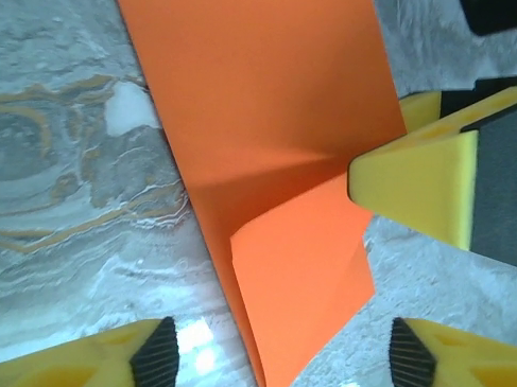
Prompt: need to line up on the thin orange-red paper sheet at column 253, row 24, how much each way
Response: Left by 0 in / up by 2 in.

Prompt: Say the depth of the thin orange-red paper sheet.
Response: ~6 in.

